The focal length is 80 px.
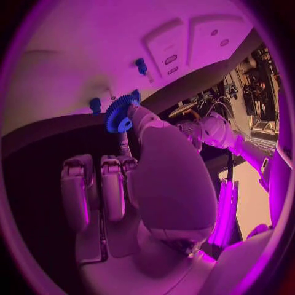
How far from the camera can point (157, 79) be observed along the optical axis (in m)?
0.171

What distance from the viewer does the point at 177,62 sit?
0.122 m

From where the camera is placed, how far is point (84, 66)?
0.065m

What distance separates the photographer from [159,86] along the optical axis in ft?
0.687

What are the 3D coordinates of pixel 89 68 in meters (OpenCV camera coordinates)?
(-0.068, -0.078, 0.071)

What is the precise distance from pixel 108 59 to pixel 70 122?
166 mm

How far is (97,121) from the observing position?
0.249 m

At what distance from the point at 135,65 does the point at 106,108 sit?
0.387 feet

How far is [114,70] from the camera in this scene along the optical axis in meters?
0.099

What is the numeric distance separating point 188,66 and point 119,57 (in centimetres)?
15.8

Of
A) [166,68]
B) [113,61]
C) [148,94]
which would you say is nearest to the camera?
[113,61]

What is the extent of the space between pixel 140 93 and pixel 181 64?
0.116 meters

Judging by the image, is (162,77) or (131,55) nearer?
(131,55)

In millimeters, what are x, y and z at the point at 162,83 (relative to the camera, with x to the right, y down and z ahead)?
(49, -141, 202)

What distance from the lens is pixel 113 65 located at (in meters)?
0.089

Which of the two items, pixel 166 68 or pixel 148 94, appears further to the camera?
pixel 148 94

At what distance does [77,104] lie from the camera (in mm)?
112
